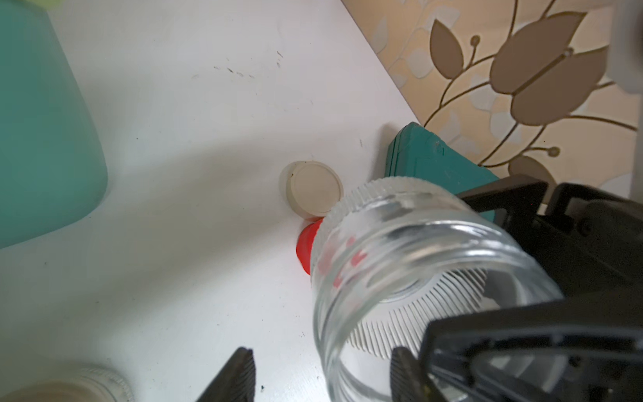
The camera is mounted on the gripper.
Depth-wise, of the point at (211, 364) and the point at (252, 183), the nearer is the point at (211, 364).
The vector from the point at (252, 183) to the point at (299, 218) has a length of 7 cm.
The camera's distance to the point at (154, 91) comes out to 33 cm.
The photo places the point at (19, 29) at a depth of 12 cm.
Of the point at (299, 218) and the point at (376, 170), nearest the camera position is the point at (299, 218).
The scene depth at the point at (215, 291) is 28 cm.
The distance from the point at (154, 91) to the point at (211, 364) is 31 cm.
